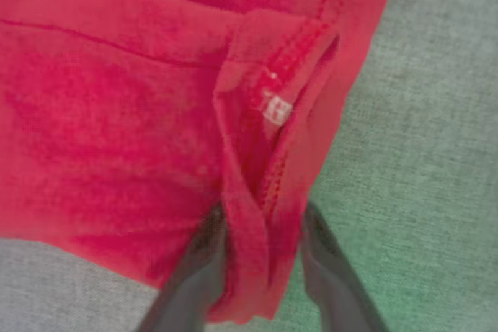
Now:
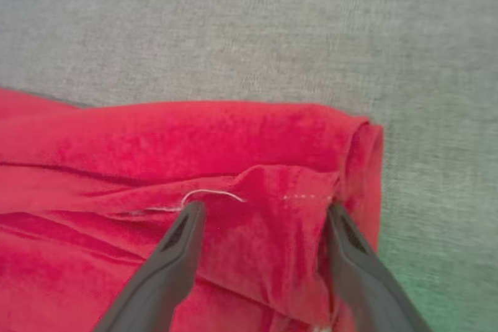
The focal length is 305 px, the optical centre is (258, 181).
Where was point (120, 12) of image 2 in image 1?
out of view
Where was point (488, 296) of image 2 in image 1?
[470, 305]
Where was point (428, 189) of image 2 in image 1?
[436, 196]
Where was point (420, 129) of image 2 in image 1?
[441, 122]
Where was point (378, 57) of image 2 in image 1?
[407, 10]
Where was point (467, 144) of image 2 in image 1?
[490, 146]
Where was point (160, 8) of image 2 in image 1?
out of view
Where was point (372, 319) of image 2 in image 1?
on the gripper
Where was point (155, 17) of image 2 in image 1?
out of view
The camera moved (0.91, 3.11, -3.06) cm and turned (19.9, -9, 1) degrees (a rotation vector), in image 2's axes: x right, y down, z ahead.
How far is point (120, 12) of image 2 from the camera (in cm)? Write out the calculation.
In image 1: out of view, so can't triangulate
Estimated depth ≈ 15.8 cm
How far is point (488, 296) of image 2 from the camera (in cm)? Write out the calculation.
In image 1: (470, 305)
Lens distortion: too large to triangulate
Estimated depth ≈ 9.8 cm
